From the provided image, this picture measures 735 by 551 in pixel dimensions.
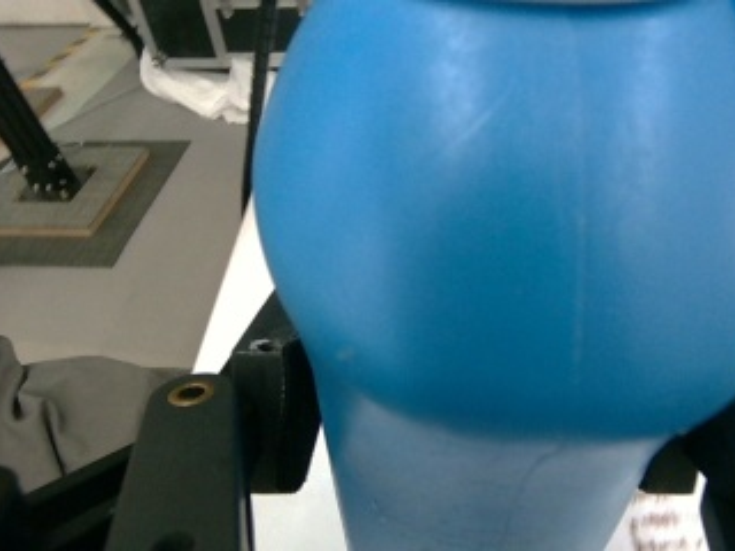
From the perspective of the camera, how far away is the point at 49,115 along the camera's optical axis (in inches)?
75.51

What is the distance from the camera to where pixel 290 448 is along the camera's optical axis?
0.080 metres

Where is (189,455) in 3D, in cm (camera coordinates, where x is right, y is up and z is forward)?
(-2.1, -2.2, 6.2)

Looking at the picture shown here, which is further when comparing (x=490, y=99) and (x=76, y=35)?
(x=76, y=35)

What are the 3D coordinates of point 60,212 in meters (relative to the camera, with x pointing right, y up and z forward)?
(-0.856, 0.178, 1.464)

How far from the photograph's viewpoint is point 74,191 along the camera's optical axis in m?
1.527

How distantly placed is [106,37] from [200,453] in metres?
2.879

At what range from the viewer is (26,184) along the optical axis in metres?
1.566

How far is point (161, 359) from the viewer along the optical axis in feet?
3.688

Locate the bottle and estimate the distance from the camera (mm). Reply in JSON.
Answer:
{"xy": [515, 230], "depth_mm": 48}

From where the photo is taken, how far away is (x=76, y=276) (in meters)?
1.314

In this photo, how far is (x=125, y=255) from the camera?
1354mm

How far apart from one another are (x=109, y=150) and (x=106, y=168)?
10.8cm

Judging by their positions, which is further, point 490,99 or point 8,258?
point 8,258

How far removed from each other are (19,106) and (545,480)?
1.665 metres

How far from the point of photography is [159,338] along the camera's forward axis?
1.162 metres

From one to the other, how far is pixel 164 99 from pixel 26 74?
717 millimetres
